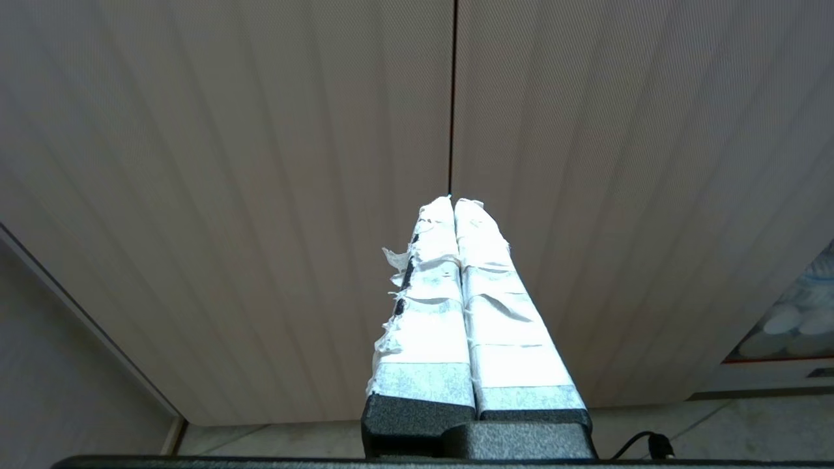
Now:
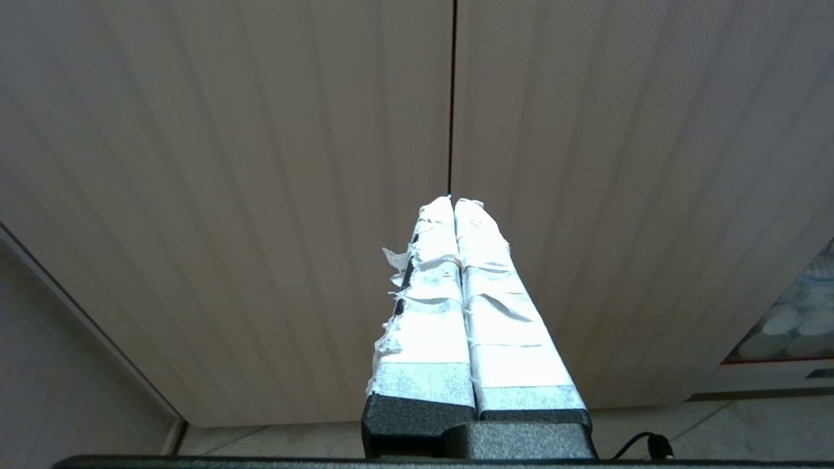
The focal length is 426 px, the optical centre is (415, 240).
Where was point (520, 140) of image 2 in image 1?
[521, 139]
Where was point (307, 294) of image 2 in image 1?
[307, 294]
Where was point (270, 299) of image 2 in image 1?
[270, 298]
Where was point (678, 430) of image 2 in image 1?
[678, 430]
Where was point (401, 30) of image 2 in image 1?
[402, 28]
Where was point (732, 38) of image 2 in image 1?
[735, 37]
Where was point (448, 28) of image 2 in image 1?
[449, 26]
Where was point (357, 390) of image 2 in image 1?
[357, 389]
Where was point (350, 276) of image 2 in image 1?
[350, 276]
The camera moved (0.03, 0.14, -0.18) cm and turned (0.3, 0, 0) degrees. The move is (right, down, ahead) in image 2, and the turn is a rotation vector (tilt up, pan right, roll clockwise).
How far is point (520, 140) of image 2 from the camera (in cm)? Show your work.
Match in image 1: (521, 139)
Lens distortion: small
Without the rotation = (521, 139) rotated by (-0.3, 0, 0) degrees = (521, 141)
Parallax in x = 521 − 520 = 1 px, too small to triangulate
Estimated depth ≈ 35.6 cm
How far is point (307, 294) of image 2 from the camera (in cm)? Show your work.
Match in image 1: (307, 294)
Lens distortion: small
Without the rotation = (307, 294) rotated by (-0.3, 0, 0) degrees = (307, 296)
Parallax in y = 296 − 294 = 2 px, too small to triangulate
Estimated depth ≈ 48.3 cm
